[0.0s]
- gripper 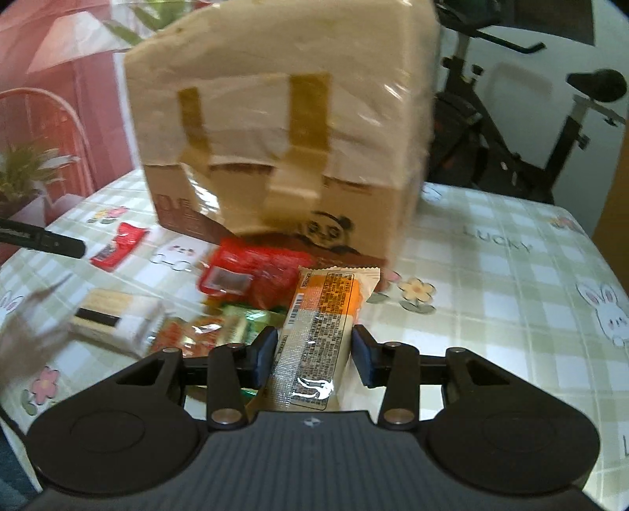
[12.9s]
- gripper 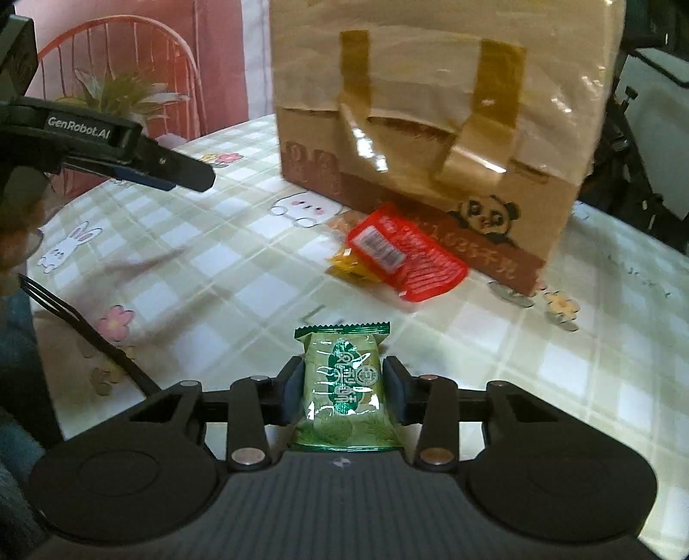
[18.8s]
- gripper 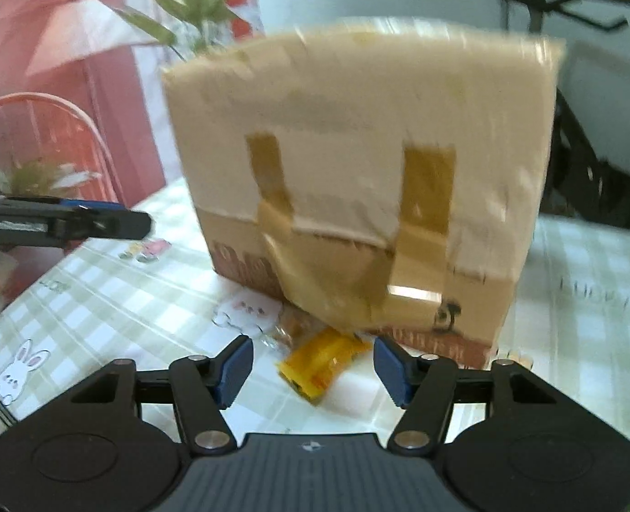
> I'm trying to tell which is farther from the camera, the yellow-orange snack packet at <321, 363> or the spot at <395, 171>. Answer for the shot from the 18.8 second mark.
yellow-orange snack packet at <321, 363>
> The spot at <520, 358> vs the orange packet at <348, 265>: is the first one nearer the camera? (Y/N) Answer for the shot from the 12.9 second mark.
Y
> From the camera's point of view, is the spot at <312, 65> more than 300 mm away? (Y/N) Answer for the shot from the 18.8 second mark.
N
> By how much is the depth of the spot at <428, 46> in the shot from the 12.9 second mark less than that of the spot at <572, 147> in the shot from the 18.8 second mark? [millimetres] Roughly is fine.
703
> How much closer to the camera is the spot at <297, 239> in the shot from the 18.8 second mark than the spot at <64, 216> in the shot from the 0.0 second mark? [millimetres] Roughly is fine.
162
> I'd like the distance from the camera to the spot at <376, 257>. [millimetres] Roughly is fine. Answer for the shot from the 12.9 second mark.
212
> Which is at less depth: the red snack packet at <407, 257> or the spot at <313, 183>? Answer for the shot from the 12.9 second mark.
red snack packet at <407, 257>
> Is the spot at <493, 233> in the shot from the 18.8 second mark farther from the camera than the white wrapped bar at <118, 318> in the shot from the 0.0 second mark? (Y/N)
N
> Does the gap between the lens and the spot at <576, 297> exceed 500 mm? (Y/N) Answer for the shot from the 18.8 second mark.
N
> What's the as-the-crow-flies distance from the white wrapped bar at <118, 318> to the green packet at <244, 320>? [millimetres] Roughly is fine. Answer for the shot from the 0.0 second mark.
106
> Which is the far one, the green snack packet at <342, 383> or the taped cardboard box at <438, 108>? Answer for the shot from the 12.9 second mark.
taped cardboard box
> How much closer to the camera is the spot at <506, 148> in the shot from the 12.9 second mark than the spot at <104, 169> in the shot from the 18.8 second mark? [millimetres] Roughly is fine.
385
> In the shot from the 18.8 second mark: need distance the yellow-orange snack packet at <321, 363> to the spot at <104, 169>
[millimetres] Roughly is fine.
544
